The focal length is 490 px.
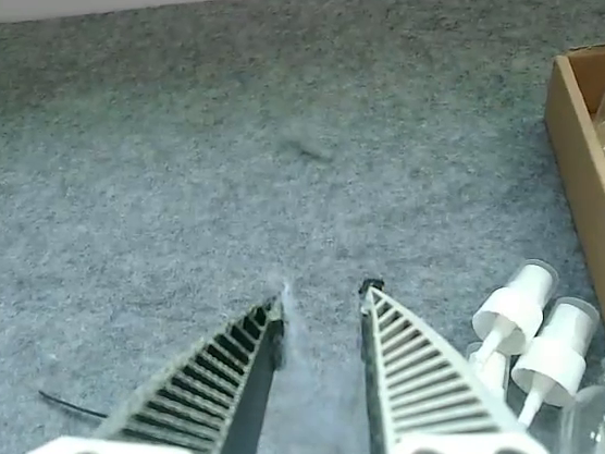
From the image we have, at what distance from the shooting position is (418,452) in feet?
0.250

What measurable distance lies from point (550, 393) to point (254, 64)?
0.939 ft

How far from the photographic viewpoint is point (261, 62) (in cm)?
36.5

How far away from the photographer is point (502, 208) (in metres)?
0.256

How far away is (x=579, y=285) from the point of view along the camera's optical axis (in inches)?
8.85

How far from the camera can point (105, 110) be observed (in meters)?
0.365

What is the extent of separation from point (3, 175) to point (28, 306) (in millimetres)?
119

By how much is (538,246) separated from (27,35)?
0.459 metres

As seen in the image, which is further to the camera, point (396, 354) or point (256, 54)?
point (256, 54)

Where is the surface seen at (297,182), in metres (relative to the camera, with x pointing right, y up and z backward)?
(-0.003, 0.026, -0.290)

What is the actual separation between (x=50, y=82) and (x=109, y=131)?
96 millimetres

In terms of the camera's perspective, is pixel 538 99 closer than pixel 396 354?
No

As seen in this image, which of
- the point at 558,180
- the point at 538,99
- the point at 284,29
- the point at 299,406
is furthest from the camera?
the point at 284,29

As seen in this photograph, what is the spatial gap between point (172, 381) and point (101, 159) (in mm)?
270

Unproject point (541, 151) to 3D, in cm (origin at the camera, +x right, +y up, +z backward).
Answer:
(13.2, 4.1, -27.3)

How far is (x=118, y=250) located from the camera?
0.284 metres

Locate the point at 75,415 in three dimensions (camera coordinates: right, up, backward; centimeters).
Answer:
(-10.7, -8.8, -23.0)

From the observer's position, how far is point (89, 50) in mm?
416

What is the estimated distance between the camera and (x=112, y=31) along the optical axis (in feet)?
1.405

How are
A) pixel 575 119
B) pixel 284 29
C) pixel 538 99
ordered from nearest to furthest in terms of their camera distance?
pixel 575 119, pixel 538 99, pixel 284 29

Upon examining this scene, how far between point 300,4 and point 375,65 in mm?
105

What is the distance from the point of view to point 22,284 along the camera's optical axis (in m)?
0.282
